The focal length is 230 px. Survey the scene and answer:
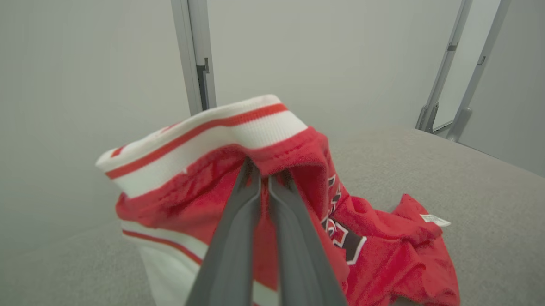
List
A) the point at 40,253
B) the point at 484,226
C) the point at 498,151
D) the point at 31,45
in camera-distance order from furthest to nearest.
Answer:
the point at 498,151, the point at 31,45, the point at 484,226, the point at 40,253

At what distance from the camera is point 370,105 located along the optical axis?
833mm

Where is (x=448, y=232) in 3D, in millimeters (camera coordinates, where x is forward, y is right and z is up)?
(263, 205, -93)

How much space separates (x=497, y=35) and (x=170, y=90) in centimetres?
110.7

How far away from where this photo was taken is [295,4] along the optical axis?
0.518m

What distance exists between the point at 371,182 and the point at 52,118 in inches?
22.24

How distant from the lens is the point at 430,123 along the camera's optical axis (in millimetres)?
1004

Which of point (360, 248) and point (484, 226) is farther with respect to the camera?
point (484, 226)

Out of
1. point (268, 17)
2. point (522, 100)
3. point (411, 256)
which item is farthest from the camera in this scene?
point (522, 100)

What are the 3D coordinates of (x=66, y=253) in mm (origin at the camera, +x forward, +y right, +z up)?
(242, -228, -111)

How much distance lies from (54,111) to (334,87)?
0.682m

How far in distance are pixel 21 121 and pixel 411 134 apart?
29.89 inches

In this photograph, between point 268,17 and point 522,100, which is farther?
point 522,100

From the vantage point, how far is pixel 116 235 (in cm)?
26.4

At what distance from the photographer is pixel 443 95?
1007mm

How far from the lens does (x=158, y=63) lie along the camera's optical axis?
44.0 cm

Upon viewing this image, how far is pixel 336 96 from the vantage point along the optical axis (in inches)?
28.61

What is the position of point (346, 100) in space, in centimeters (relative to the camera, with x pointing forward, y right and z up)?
(76.1, 25.1, 17.8)

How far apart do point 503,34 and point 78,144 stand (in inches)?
51.59

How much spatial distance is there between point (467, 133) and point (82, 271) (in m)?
1.280

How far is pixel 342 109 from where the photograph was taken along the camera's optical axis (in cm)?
77.2

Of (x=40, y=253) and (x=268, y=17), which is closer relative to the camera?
(x=40, y=253)

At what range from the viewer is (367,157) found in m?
0.408
